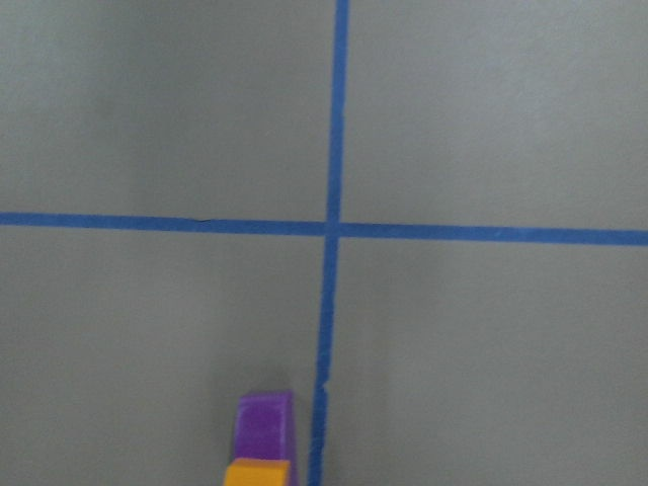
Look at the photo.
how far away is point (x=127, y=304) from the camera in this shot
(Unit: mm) 333 mm.
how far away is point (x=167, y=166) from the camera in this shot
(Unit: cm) 34.4 cm.
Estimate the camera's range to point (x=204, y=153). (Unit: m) 0.342 m.
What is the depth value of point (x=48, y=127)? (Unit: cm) 36.2 cm.
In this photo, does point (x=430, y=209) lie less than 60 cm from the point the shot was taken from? Yes.
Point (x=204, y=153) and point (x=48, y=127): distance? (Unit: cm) 13.0 cm.
